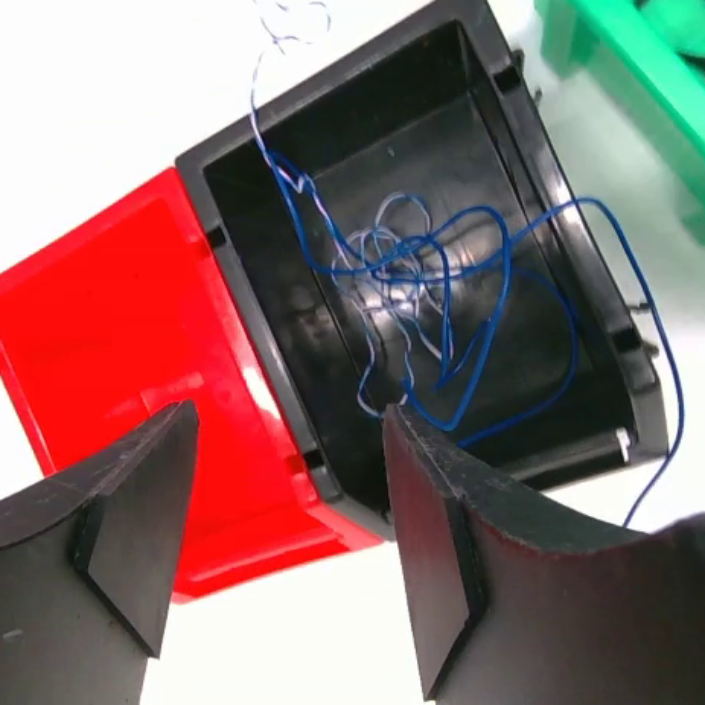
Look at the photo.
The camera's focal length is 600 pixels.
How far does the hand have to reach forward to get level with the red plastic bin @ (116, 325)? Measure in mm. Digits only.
121
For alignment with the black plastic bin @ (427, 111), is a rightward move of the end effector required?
yes
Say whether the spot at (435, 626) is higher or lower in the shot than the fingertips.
lower
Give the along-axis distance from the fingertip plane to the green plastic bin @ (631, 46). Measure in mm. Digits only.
95
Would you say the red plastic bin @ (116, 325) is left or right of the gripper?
left
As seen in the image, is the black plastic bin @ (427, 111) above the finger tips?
yes
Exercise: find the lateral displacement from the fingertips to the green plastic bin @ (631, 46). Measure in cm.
right: 9.9
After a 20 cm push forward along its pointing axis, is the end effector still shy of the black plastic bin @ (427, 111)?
no
